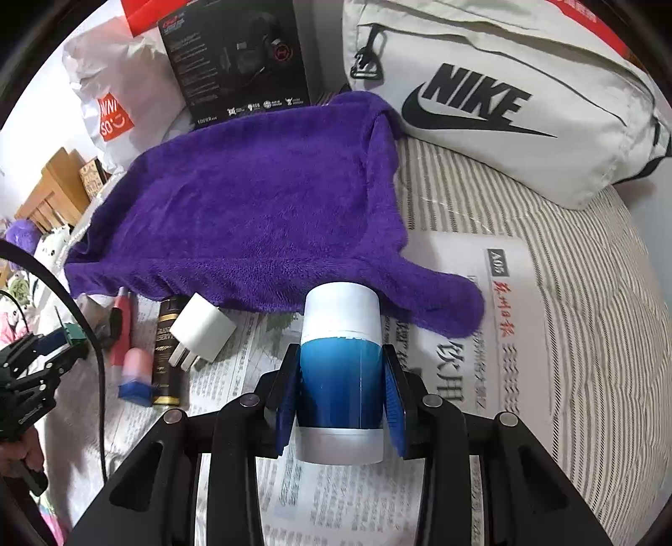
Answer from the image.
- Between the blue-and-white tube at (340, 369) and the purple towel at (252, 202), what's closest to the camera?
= blue-and-white tube
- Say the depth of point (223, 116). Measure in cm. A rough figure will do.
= 32
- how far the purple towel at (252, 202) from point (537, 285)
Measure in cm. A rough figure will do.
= 22
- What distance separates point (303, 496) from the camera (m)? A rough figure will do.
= 0.09
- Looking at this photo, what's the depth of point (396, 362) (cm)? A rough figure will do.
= 9
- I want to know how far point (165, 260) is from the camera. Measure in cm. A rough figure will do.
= 13
